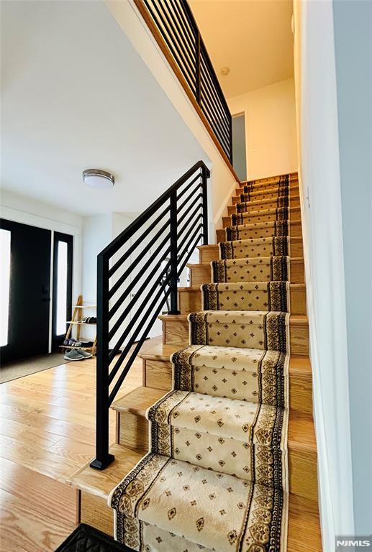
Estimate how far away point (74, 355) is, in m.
3.81
